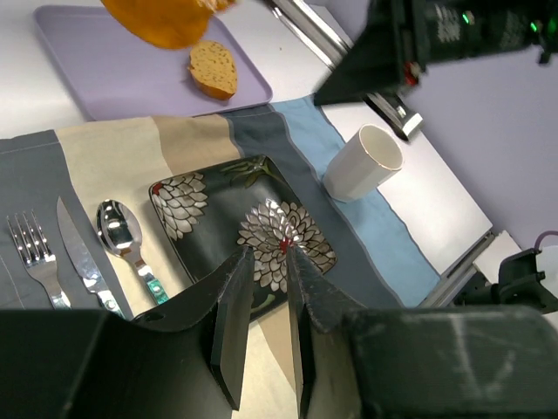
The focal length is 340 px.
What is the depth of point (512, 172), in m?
0.720
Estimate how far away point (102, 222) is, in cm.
34.7
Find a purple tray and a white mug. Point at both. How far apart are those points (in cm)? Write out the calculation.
Purple tray: at (119, 78), depth: about 46.4 cm
White mug: at (361, 159), depth: about 47.3 cm
Gap across the image: about 35.2 cm
Depth gap = 47.3 - 46.4 = 0.9 cm
Distance = sqrt(gap across the image^2 + depth gap^2) = sqrt(35.2^2 + 0.9^2) = 35.2 cm
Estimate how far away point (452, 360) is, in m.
0.031
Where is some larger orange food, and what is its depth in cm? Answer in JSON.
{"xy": [167, 24], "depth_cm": 28.9}
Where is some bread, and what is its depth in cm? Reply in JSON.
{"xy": [212, 61], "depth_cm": 53.7}
